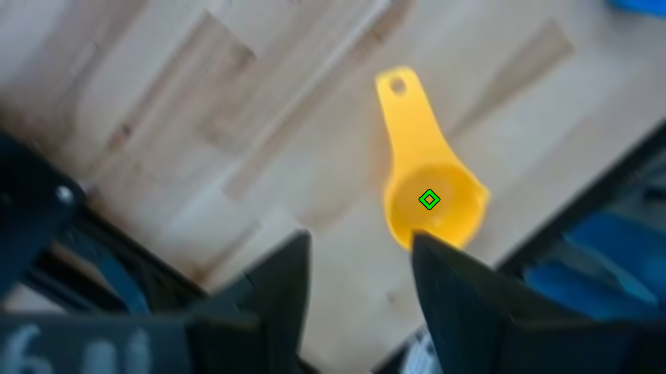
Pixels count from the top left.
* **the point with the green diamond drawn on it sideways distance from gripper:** right 7 centimetres
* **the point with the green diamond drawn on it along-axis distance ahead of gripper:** 16 centimetres
